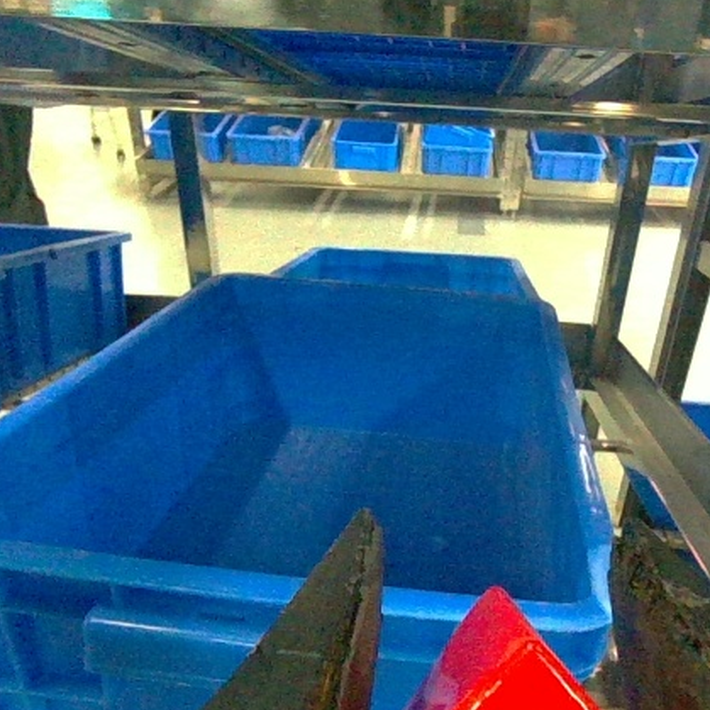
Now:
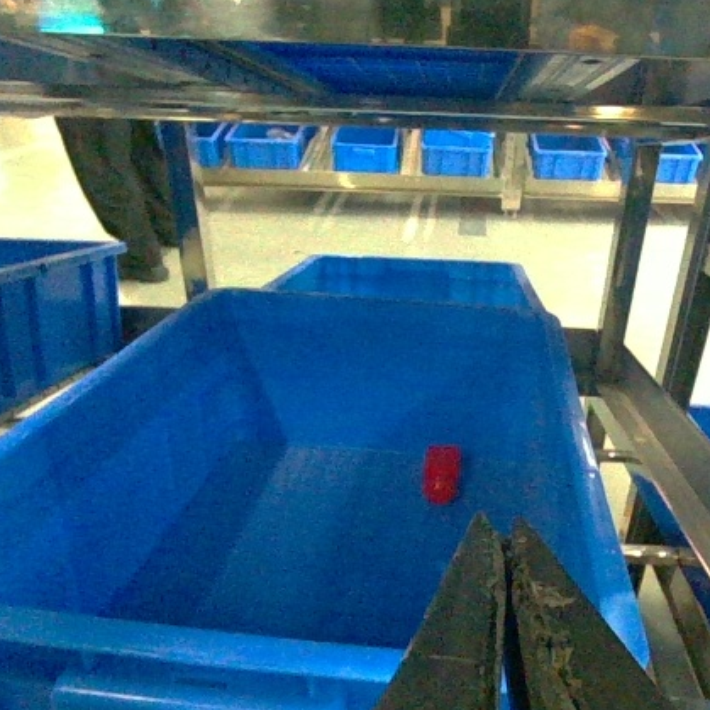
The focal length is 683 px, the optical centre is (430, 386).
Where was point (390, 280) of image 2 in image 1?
[391, 272]
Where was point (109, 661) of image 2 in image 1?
[137, 595]
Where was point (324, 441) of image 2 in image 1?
[325, 423]
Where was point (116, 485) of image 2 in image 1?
[129, 455]
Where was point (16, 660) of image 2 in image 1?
[49, 595]
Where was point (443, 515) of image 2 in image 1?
[440, 494]
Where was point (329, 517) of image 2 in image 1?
[330, 494]
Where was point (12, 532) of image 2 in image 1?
[36, 491]
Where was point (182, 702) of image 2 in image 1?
[202, 632]
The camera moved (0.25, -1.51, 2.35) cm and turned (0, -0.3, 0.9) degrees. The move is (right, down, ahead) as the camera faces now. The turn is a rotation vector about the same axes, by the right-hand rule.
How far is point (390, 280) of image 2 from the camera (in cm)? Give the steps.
In image 1: (391, 272)
Lens distortion: small
With the camera's turn undone = (391, 272) rotated by (0, 0.3, -0.9) degrees = (393, 273)
Shift in y = 273 - 280 = -7 px, too small to triangulate
Depth: about 103.9 cm
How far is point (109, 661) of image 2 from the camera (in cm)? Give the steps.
In image 1: (137, 595)
Lens distortion: small
With the camera's turn undone = (137, 595) rotated by (0, 0.3, -0.9) degrees = (145, 599)
Shift in y = 599 - 661 = -62 px
Pixels from centre = 599 - 386 = 213 px
Depth = (focal length * move down - pixels from centre * move ahead) / shift = (683 * (-1.51) - 213 * 2.35) / (-62) = (-1031.33 - 500.55) / (-62) = -1531.88 / (-62) = 24.7 cm
